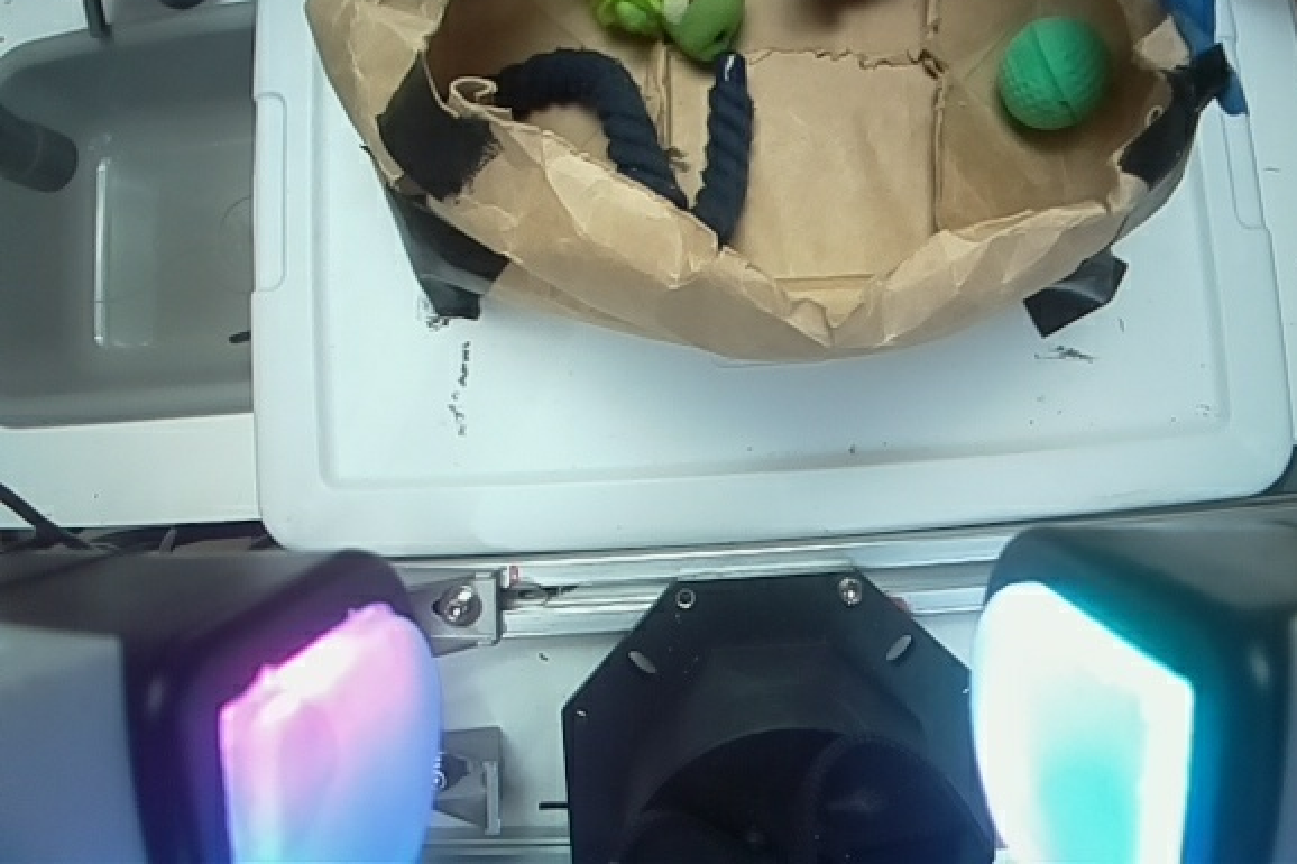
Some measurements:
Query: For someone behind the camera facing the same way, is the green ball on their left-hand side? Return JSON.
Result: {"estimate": "no"}
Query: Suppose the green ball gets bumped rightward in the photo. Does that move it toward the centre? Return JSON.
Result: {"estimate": "no"}
